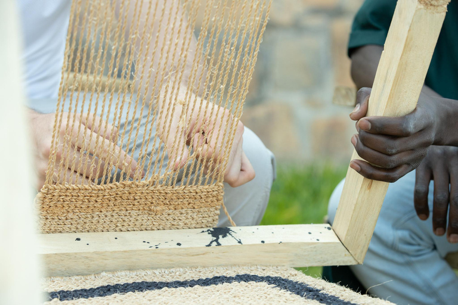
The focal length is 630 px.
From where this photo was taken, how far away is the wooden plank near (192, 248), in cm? 86.1cm.
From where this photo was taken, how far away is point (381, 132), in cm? 83.6cm.
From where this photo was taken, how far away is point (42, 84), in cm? 122.3cm.
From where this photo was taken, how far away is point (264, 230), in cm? 91.3cm.
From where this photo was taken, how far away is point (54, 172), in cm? 83.9cm.
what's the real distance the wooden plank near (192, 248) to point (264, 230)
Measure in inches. Best guess: 4.6in.
